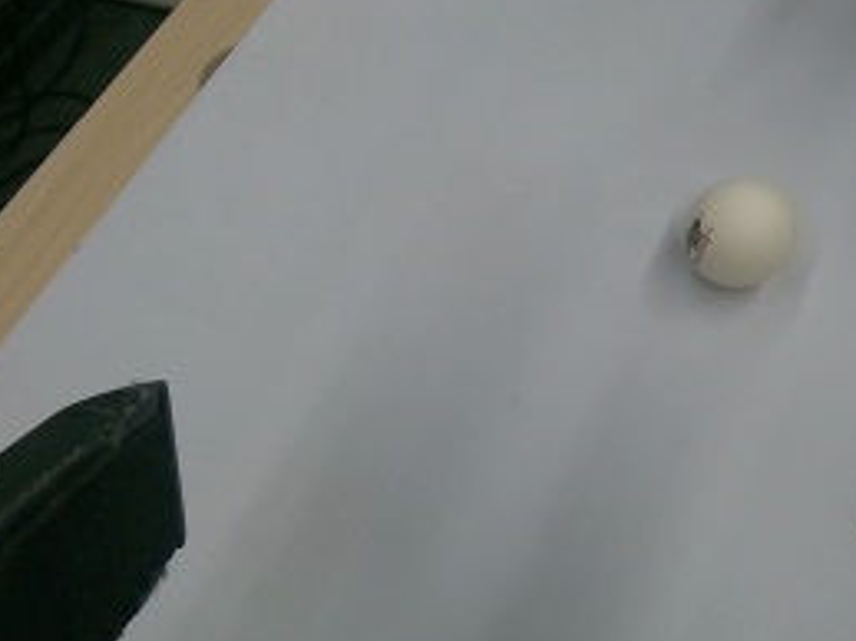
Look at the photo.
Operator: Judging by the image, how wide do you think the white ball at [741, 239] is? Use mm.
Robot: roughly 37 mm
